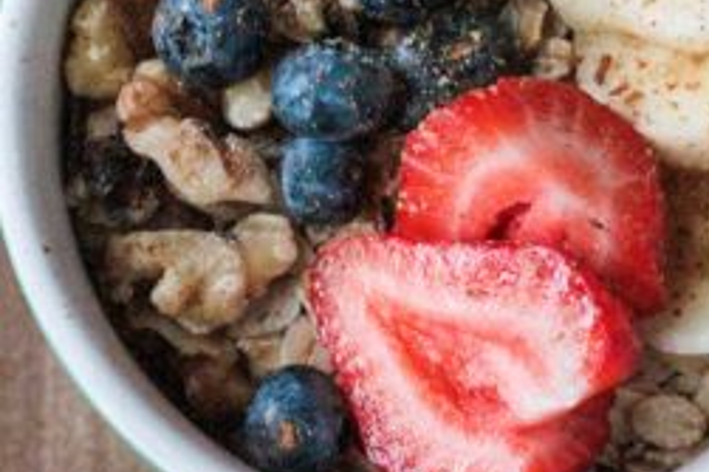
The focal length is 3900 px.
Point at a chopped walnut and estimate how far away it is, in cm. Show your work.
Pixel: (201, 269)
Edges: (108, 281), (298, 255)
Apparent span = √((298 - 108)² + (281 - 255)²) = 192 px
Actual span ≈ 2.3 cm
Distance from the camera = focal length × actual span / apparent span = 3900 × 2.3 / 192 = 46.7 cm
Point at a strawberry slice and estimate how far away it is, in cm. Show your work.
Pixel: (470, 371)
Edges: (317, 255), (591, 459)
Apparent span = √((591 - 317)² + (459 - 255)²) = 342 px
Actual span ≈ 4.0 cm
Distance from the camera = focal length × actual span / apparent span = 3900 × 4.0 / 342 = 45.6 cm
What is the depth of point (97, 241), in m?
0.479
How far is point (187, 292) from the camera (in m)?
0.470
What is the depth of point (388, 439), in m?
0.464
